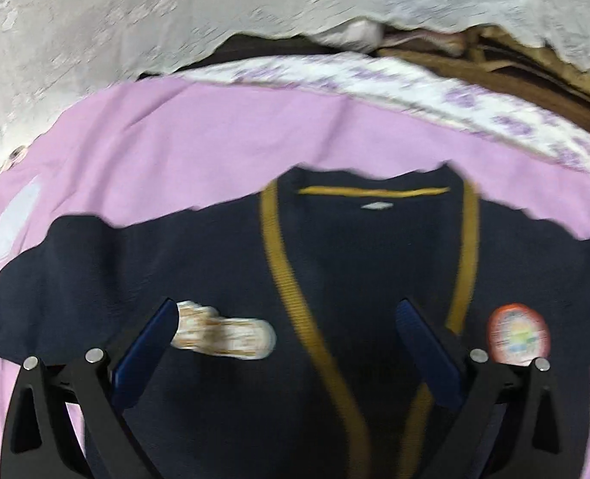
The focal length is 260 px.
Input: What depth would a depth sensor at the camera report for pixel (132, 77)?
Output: 16.2 inches
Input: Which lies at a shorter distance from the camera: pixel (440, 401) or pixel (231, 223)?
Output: pixel (440, 401)
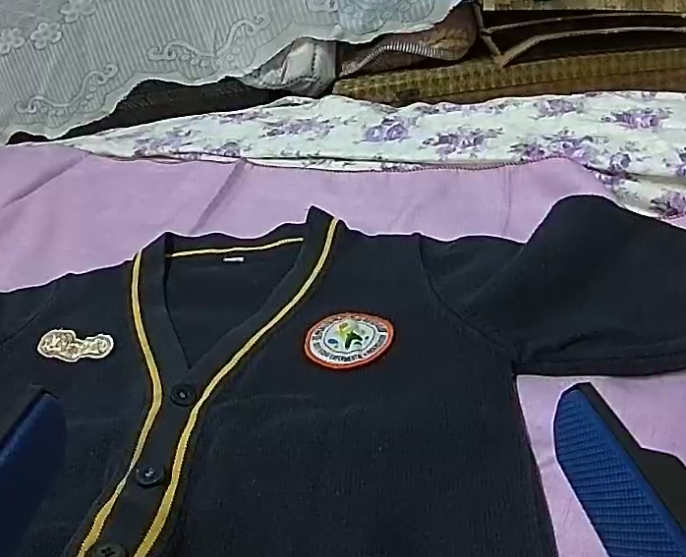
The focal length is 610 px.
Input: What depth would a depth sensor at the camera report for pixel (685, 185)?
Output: 15.4 inches
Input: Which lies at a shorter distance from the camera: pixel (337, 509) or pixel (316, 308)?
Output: pixel (337, 509)
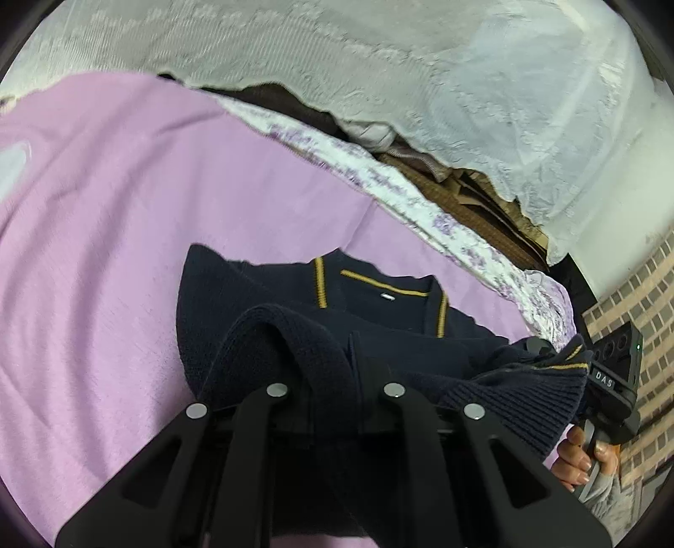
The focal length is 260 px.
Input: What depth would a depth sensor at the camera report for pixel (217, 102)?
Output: 11.3 inches
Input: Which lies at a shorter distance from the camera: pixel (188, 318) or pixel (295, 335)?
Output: pixel (295, 335)
